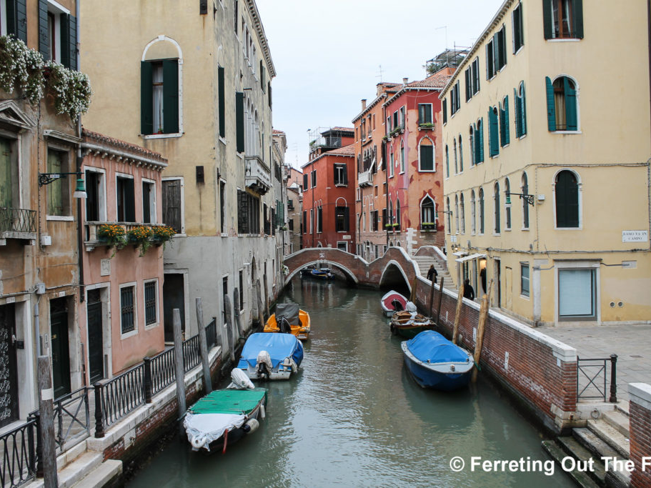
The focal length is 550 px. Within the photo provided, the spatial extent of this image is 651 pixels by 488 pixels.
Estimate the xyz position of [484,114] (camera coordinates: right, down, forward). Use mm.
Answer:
(4316, -3504, 14811)

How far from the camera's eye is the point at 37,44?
6.37 meters

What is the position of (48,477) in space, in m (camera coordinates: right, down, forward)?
(-2.43, 2.05, 4.79)

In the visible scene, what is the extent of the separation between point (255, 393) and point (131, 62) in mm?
7494

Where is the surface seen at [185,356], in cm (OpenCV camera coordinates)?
(-232, 187, 904)

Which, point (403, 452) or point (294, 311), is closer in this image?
point (403, 452)

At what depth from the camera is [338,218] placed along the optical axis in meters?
36.1

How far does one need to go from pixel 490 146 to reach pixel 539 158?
3.04 metres

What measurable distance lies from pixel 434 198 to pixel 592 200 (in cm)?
1373

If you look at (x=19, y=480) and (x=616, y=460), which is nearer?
(x=19, y=480)

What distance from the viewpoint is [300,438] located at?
27.2ft

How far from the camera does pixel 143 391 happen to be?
23.7ft

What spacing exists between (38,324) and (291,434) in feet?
13.4

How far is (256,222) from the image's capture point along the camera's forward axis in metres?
16.8

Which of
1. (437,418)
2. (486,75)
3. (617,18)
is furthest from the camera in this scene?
(486,75)

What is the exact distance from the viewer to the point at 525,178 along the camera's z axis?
11.8 metres

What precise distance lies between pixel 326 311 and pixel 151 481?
14.6 metres

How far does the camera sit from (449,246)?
20203 millimetres

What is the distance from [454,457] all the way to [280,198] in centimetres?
2214

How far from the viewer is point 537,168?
11.3m

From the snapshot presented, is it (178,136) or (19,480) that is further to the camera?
(178,136)

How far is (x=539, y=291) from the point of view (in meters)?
11.3

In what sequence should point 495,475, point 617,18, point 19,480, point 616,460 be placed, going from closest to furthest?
1. point 19,480
2. point 616,460
3. point 495,475
4. point 617,18
